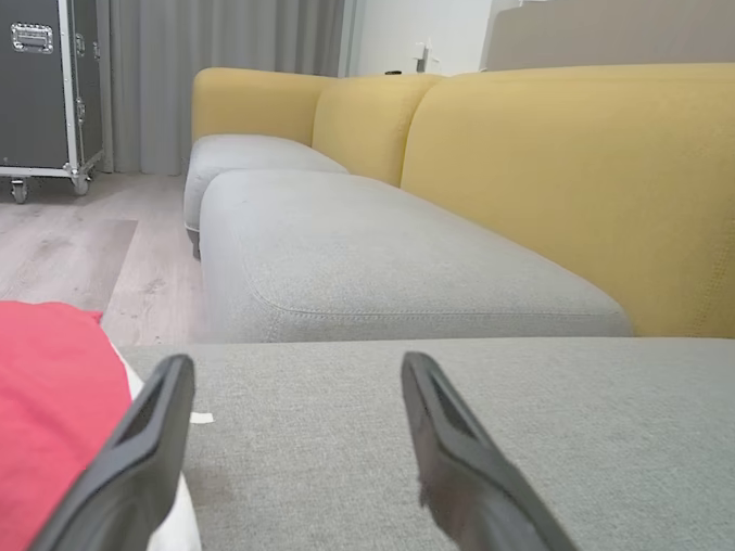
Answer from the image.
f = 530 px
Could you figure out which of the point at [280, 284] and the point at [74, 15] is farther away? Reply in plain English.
The point at [74, 15], by depth.
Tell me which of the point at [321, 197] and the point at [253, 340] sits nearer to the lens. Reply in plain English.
Going with the point at [253, 340].
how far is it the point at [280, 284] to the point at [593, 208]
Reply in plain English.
Around 57.1cm.
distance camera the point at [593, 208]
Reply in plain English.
95.6cm, roughly.
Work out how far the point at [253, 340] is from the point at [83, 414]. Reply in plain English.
Estimated: 46.1cm.
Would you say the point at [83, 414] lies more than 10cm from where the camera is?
yes
